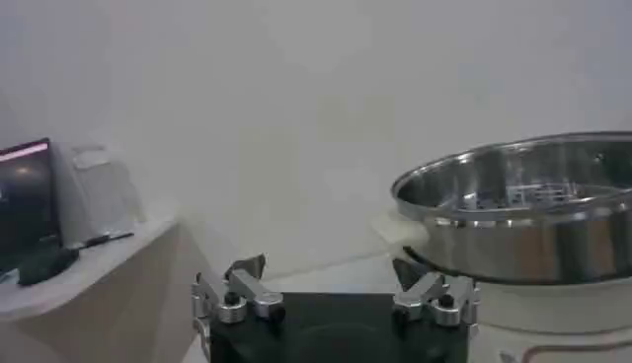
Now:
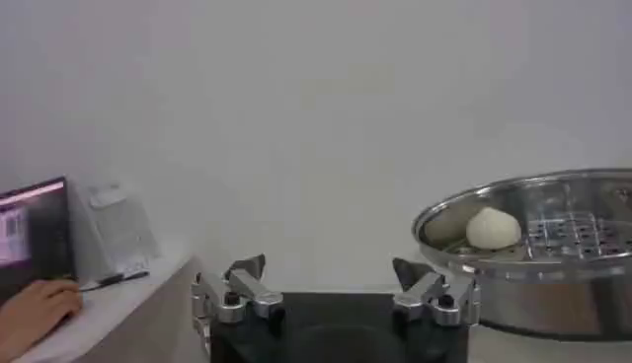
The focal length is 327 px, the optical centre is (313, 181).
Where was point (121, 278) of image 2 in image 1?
[107, 238]
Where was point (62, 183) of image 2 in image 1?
[46, 145]
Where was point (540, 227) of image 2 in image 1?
[518, 191]
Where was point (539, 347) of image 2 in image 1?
[504, 293]
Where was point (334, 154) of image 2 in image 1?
[321, 120]
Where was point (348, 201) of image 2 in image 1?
[334, 168]
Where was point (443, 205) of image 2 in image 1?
[425, 169]
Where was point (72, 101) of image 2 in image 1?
[53, 58]
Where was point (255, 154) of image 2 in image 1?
[242, 118]
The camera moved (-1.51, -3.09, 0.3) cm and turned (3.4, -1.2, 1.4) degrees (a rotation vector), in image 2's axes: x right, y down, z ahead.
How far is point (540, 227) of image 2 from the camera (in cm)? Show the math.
Match in image 1: (518, 191)
Lens distortion: small
Corrected for the turn = (518, 191) rotated by (-3.4, 1.2, -1.4) degrees = (529, 206)
Disparity in y = 206 - 227 = -21 px
Pixels from centre = 206 - 181 = 25 px
Depth = (focal length * move down - pixels from centre * move ahead) / disparity = (327 * (-3.09) - 25 * 0.3) / (-21) = (-1010.43 - 7.5) / (-21) = -1017.93 / (-21) = 48.5 cm
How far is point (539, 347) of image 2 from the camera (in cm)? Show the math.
Match in image 1: (504, 293)
Lens distortion: small
Corrected for the turn = (504, 293) rotated by (-3.4, 1.2, -1.4) degrees = (521, 312)
Disparity in y = 312 - 347 = -35 px
Pixels from centre = 312 - 181 = 131 px
Depth = (focal length * move down - pixels from centre * move ahead) / disparity = (327 * (-3.09) - 131 * 0.3) / (-35) = (-1010.43 - 39.3) / (-35) = -1049.73 / (-35) = 30.0 cm
